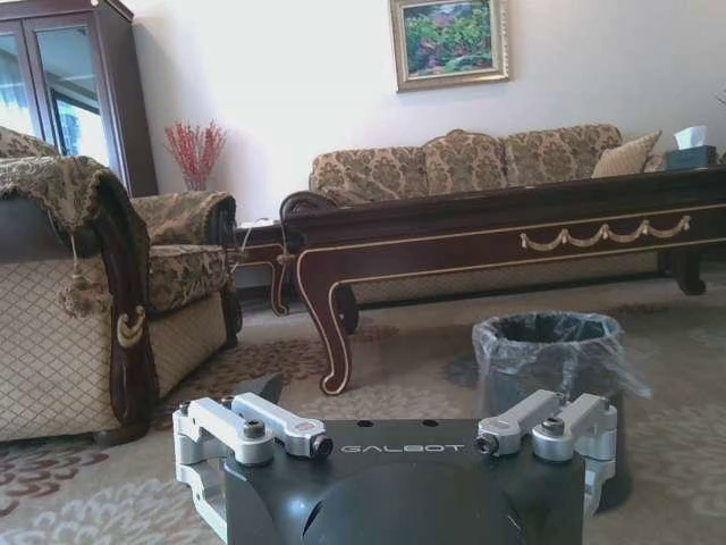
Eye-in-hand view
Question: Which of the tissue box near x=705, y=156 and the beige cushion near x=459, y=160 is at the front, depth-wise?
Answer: The tissue box, it seems.

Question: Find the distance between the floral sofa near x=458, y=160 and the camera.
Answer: 2.901 meters.

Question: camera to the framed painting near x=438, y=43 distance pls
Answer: That's 3.094 meters.

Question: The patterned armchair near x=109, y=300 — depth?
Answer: About 0.940 meters.

